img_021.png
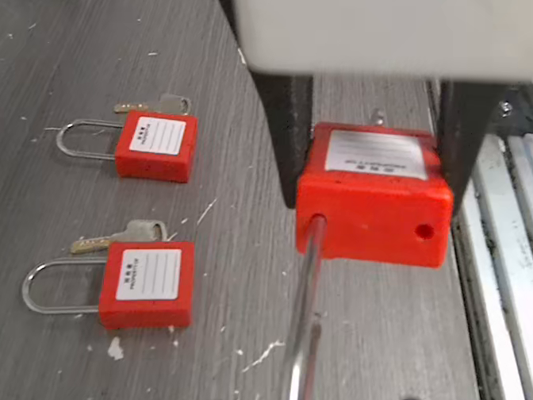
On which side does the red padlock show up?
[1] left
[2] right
2
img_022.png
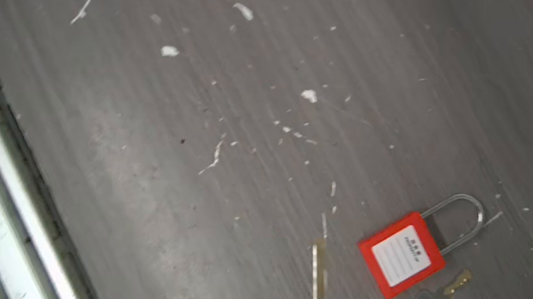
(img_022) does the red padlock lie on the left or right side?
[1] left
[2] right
2
